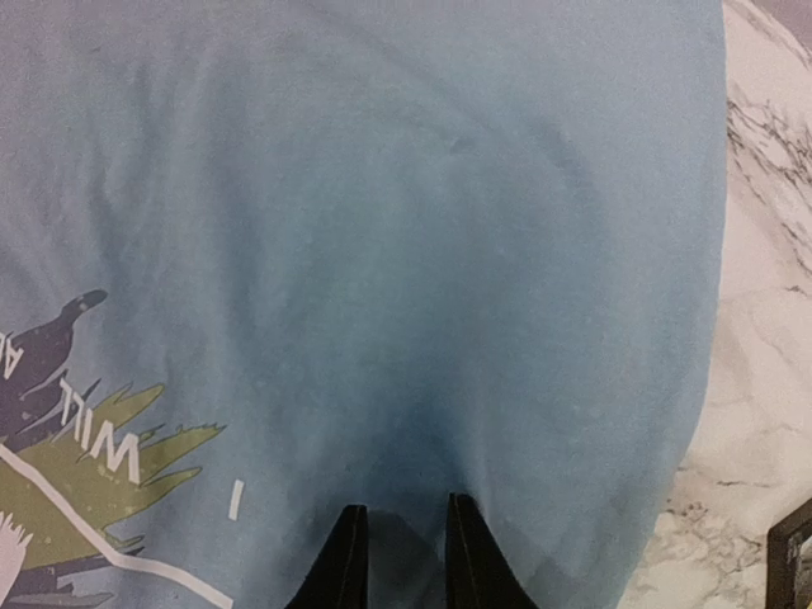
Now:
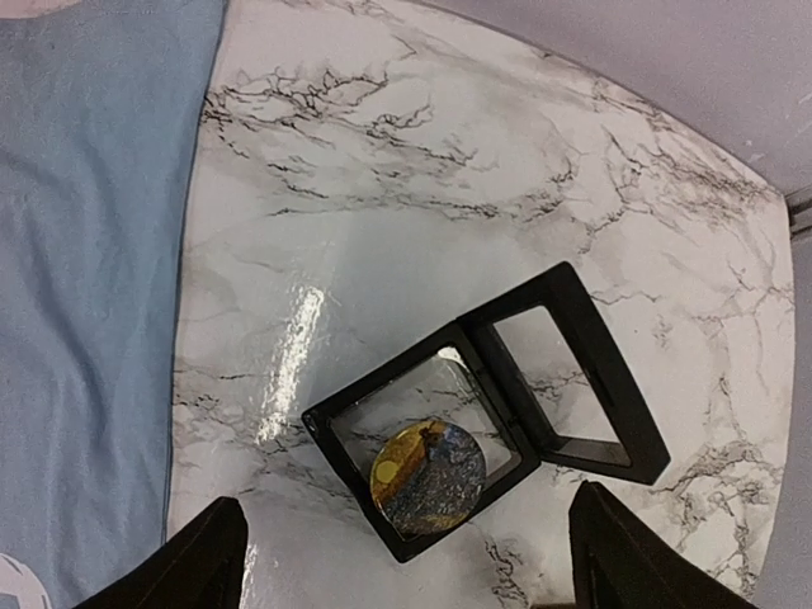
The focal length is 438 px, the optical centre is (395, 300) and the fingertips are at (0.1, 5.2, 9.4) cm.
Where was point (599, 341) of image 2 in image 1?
out of view
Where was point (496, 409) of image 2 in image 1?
out of view
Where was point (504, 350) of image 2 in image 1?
out of view
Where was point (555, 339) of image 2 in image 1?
out of view
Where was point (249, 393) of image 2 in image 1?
[735, 504]
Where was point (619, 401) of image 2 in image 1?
out of view
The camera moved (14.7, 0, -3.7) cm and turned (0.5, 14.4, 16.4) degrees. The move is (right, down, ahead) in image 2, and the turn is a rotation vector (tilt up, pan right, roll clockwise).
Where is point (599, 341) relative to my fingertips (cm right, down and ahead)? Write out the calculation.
Same point in image 1: out of view, so can't triangulate
Depth by eye ≈ 10.7 cm
Right of the camera ≈ 5.4 cm
Down from the camera ≈ 1.1 cm
From the fingertips = (right, down, depth) - fingertips = (5.4, 1.1, 10.7) - (0.1, 5.2, 9.4) = (5.3, -4.1, 1.3) cm
Would the fingertips close on that exact spot? no
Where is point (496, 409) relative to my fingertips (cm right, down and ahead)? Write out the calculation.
Same point in image 1: out of view, so can't triangulate
Depth by eye ≈ 16.5 cm
Right of the camera ≈ 4.0 cm
Down from the camera ≈ 4.2 cm
From the fingertips = (right, down, depth) - fingertips = (4.0, 4.2, 16.5) - (0.1, 5.2, 9.4) = (3.9, -1.0, 7.1) cm
Would the fingertips close on that exact spot? no
